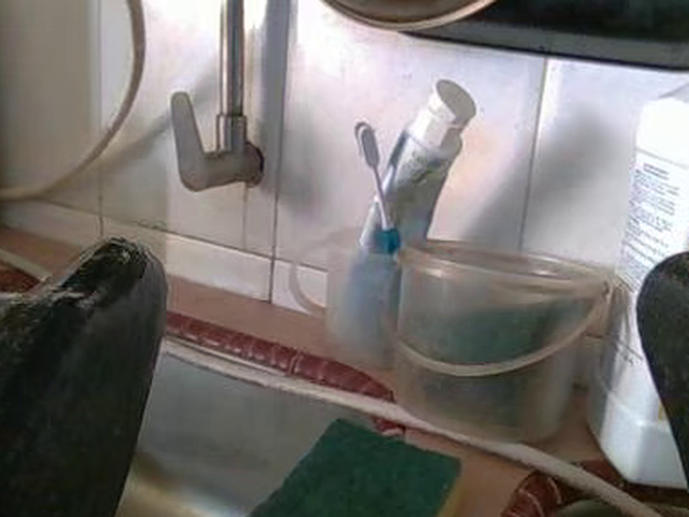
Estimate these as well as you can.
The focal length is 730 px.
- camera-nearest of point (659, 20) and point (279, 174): Point (659, 20)
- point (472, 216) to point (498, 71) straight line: 3.7 inches
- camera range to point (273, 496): 11.7 inches
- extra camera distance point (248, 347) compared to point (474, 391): 4.8 inches
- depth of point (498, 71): 17.7 inches
